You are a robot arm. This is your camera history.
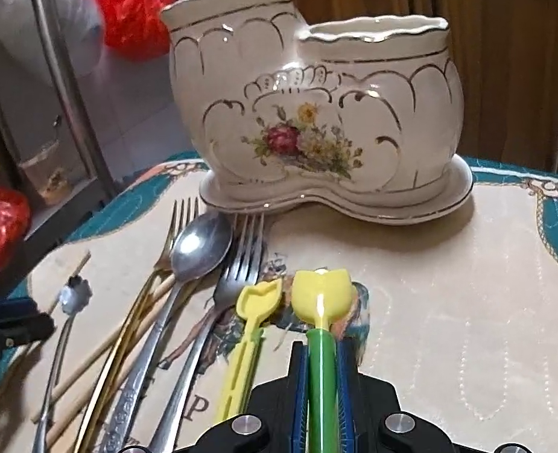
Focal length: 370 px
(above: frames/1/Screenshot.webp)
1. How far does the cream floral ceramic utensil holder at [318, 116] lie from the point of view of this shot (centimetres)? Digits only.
18.2
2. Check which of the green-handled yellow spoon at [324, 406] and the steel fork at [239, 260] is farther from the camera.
steel fork
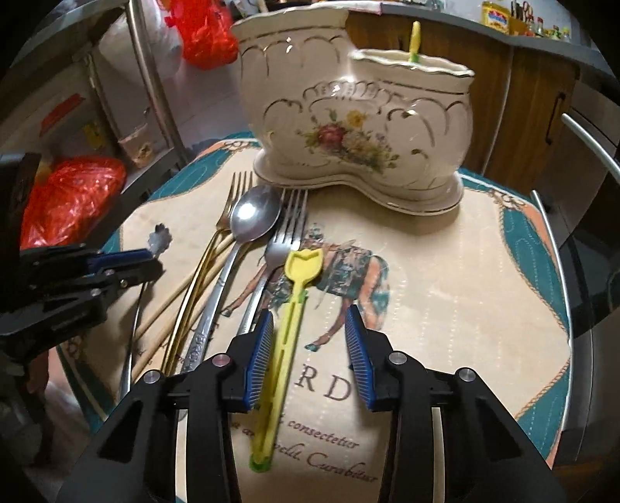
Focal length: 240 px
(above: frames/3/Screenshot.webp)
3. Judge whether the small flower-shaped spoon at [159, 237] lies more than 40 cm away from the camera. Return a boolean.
false
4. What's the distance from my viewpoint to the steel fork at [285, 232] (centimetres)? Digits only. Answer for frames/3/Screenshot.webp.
17.7
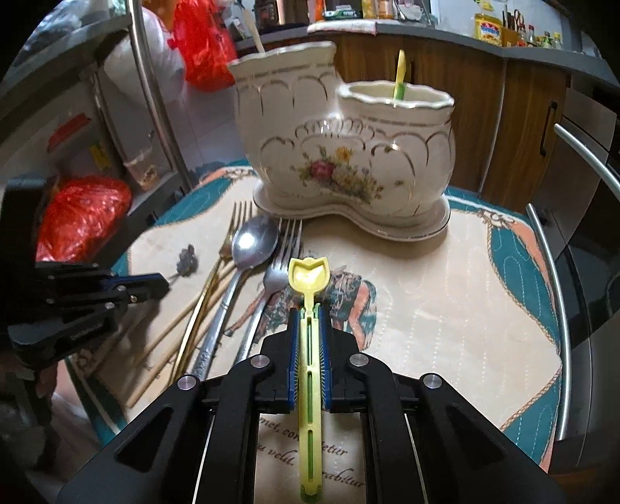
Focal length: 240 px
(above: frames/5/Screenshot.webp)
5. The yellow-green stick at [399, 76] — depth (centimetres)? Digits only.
14.2
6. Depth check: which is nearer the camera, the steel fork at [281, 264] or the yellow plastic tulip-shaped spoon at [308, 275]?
yellow plastic tulip-shaped spoon
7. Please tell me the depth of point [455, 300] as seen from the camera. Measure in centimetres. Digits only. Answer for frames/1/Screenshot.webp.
16.2
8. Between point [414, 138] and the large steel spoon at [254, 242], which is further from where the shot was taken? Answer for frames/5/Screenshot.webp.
large steel spoon at [254, 242]
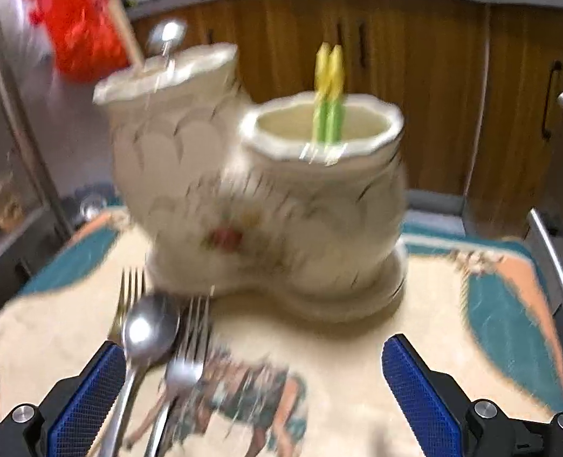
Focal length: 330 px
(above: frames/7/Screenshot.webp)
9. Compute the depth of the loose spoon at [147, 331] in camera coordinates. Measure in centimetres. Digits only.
18.6
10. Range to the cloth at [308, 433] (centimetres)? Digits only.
14.8
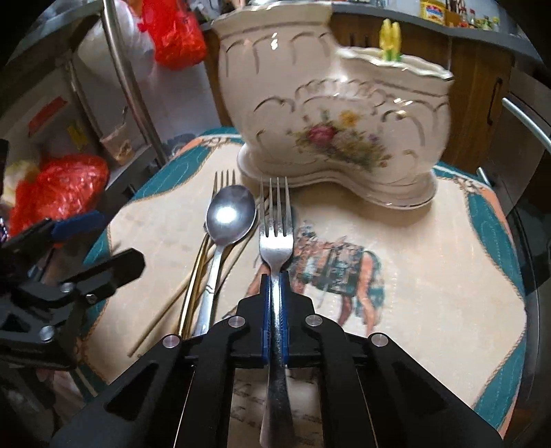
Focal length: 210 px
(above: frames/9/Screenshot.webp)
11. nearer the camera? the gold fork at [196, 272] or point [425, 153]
point [425, 153]
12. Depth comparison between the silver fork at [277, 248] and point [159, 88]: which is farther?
point [159, 88]
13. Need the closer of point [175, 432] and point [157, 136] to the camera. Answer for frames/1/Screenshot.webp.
point [175, 432]
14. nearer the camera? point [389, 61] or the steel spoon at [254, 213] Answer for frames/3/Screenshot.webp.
point [389, 61]
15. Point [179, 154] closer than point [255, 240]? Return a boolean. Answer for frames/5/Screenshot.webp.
false
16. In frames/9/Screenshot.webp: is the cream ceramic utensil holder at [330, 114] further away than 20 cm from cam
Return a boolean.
false
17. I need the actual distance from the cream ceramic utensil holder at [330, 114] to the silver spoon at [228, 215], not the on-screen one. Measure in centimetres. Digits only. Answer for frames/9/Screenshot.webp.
10.4
